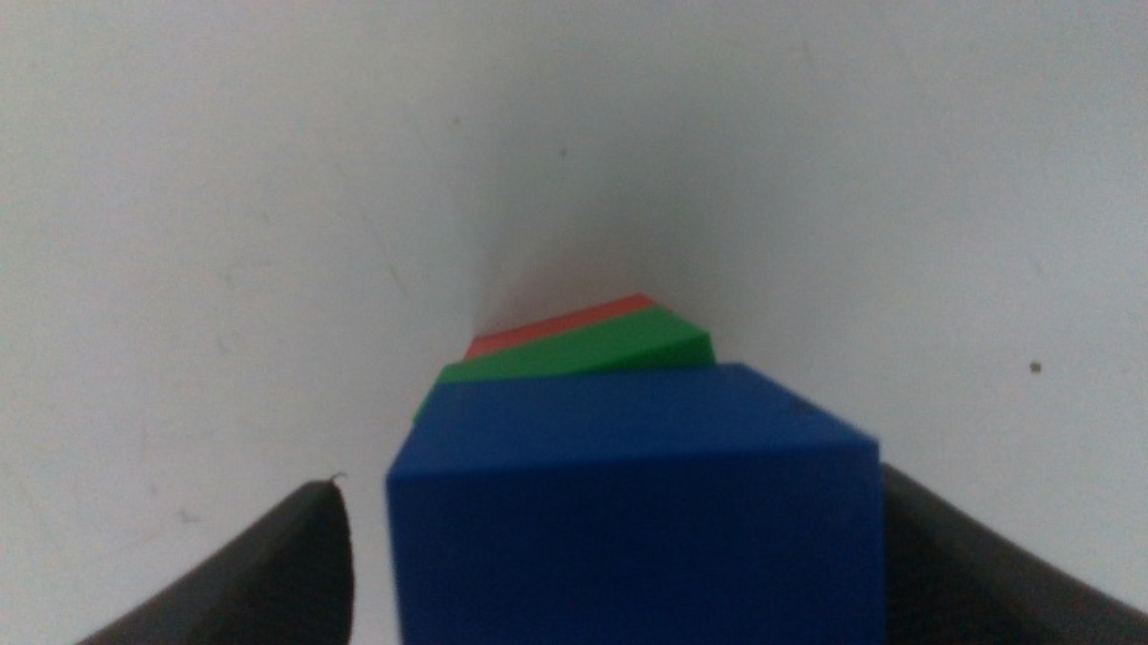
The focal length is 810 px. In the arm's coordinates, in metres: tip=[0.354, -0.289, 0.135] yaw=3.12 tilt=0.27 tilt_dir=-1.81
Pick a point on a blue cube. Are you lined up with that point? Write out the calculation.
Blue cube: pixel (635, 507)
Spot straight below the gripper: (608, 521)
Offset right in the image ≈ 0.002 m
Offset up in the image ≈ 0.006 m
Image right, in the arm's axes = (cos(yaw), sin(yaw)) = (cos(3.12), sin(3.12)) = (-1.000, 0.022)
Image up, in the arm's axes = (-sin(yaw), cos(yaw)) = (-0.022, -1.000)
Move = offset right × image right + offset up × image up = 0.002 × (-1.000, 0.022) + 0.006 × (-0.022, -1.000) = (-0.002, -0.006) m
Target = tip + move = (0.354, -0.289) + (-0.002, -0.006) = (0.352, -0.295) m
Length of the move = √((-0.002)² + (-0.006)²) = 0.006 m
Lined up (within 0.02 m)? 0.006 < 0.02, so yes
